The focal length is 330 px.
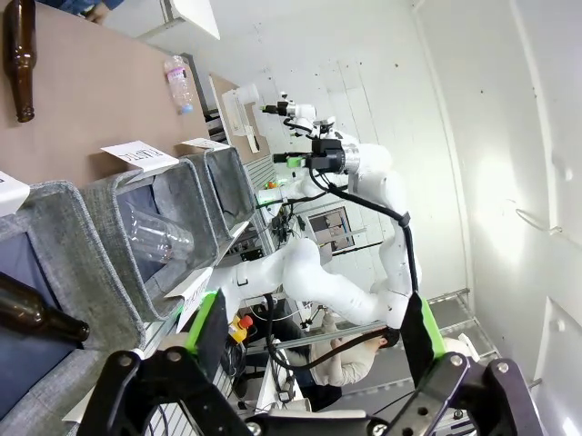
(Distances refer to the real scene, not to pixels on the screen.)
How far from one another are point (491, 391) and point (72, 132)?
616 millimetres

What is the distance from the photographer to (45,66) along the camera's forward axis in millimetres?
384

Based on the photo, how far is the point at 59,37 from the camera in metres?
0.411

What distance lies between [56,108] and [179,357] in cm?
54.1

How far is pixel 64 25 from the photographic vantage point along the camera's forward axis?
42.0 centimetres

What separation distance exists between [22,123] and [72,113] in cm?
12.5

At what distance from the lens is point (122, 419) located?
72 mm

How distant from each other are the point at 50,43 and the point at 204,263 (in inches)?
21.74

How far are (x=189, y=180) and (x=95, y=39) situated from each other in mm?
397

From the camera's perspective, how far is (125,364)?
8.7 centimetres

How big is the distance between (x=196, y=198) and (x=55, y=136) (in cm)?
33.7

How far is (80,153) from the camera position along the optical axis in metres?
0.462

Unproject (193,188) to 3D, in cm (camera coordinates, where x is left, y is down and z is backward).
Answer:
(22.7, -10.1, -68.4)

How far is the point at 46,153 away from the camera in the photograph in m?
0.386

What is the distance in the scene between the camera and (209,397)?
0.268 feet

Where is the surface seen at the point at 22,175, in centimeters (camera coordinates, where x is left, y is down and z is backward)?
(37.9, -8.2, -33.4)

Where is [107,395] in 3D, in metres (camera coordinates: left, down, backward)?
(0.053, 0.045, -0.074)

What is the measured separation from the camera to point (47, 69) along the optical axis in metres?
0.388
